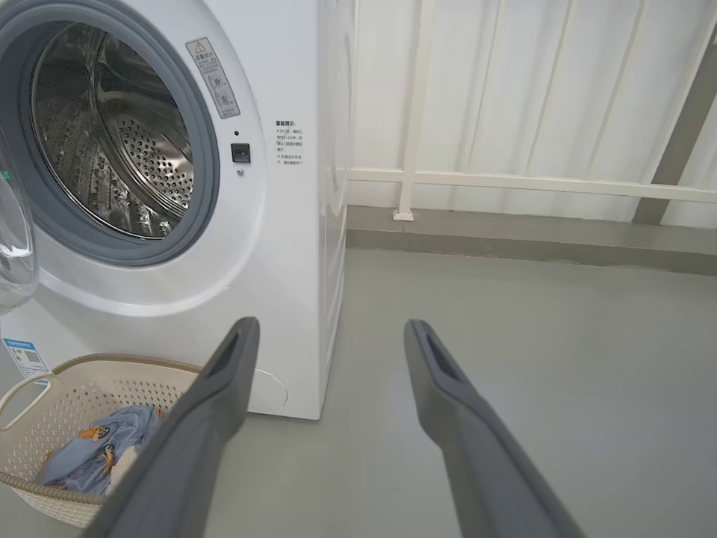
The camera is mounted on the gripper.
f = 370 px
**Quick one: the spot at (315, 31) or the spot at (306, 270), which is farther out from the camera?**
spot at (306, 270)

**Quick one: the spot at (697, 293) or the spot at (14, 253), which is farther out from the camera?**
spot at (697, 293)

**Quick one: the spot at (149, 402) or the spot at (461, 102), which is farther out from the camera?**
spot at (461, 102)

